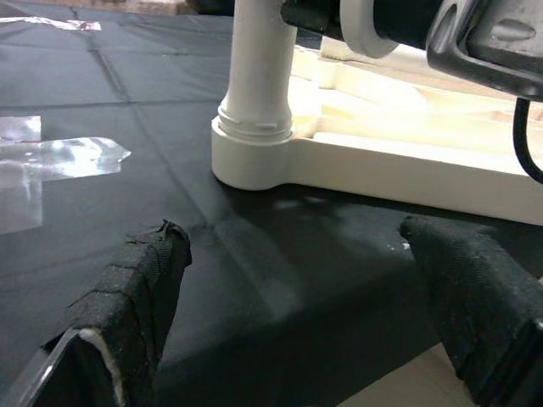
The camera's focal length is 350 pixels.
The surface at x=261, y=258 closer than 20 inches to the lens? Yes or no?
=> yes
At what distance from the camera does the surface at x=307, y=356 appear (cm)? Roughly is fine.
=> About 17 centimeters from the camera.
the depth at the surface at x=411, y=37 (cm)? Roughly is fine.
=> 13 centimeters from the camera.
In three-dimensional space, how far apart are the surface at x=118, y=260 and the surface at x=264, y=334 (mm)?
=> It's about 100 millimeters.
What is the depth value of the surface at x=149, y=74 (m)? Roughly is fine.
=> Estimated at 0.43 meters.
